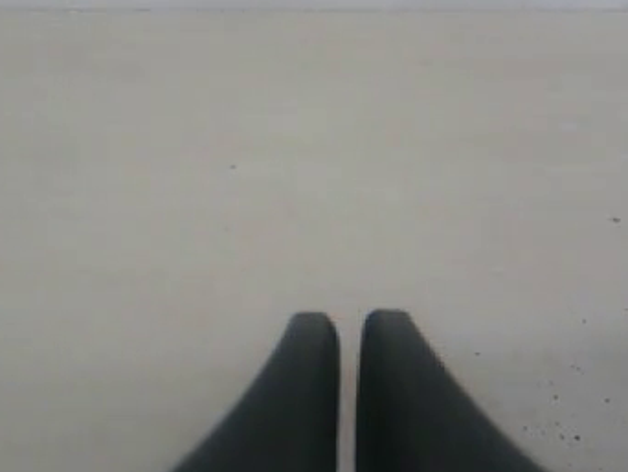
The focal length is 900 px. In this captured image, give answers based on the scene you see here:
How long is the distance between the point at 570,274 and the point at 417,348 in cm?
33.9

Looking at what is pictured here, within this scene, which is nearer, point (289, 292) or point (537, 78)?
point (289, 292)

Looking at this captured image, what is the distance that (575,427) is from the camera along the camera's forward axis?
1.155 feet

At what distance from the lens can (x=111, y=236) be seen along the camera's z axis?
437 millimetres

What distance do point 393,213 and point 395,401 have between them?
0.370 m

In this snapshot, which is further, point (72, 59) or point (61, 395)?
point (72, 59)

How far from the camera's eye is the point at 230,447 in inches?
3.25

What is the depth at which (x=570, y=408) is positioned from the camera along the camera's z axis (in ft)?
1.180

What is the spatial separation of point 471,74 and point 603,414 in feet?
0.962

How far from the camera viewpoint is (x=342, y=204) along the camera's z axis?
463 mm

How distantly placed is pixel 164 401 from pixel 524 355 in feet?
0.488

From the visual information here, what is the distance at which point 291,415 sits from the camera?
0.089m

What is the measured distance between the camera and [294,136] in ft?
1.695

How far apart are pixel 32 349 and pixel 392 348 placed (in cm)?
30.1

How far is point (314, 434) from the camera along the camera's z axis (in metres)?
0.085

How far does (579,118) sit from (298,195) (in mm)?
196

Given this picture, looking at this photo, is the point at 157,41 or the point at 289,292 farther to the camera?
the point at 157,41

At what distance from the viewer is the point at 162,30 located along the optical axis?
2.056 ft

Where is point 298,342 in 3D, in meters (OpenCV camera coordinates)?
(-0.002, 0.013, 0.110)

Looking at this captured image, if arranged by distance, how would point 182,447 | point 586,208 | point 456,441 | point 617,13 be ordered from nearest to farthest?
point 456,441
point 182,447
point 586,208
point 617,13

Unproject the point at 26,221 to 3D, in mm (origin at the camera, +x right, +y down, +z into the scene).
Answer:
(-138, -8, 444)

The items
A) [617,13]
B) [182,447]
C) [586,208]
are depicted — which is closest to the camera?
[182,447]

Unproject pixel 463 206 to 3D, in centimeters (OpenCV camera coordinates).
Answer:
(7.8, -1.5, 46.6)
